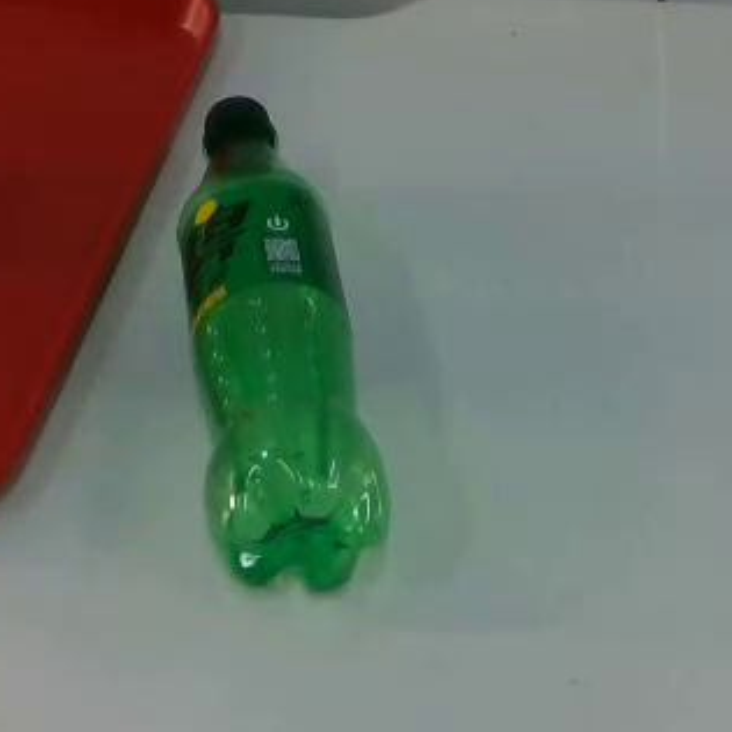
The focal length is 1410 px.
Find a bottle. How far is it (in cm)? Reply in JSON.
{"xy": [298, 493], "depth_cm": 45.7}
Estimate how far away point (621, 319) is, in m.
0.574
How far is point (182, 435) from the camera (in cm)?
53.5
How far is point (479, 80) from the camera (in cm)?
68.5
